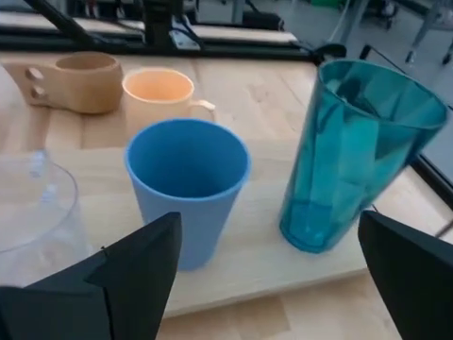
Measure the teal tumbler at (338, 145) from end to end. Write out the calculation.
Actual size ≈ 15.3 cm
Edge pixels: (281, 210), (401, 74)
Apparent size = √((401 - 281)² + (210 - 74)²) = 181 px
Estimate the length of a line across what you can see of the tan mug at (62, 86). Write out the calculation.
Actual size ≈ 7.2 cm
Edge pixels: (62, 58), (62, 108)
Apparent size = 108 - 58 = 50 px
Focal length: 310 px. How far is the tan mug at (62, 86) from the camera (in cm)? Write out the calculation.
Depth = focal length · actual size / apparent size = 310 · 7.2 / 50 = 44.6 cm
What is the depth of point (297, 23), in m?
3.286
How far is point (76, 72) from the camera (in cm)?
40.2
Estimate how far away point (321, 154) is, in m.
0.213
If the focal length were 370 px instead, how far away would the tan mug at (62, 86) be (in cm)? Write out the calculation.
Depth = focal length · actual size / apparent size = 370 · 7.2 / 50 = 53.3 cm
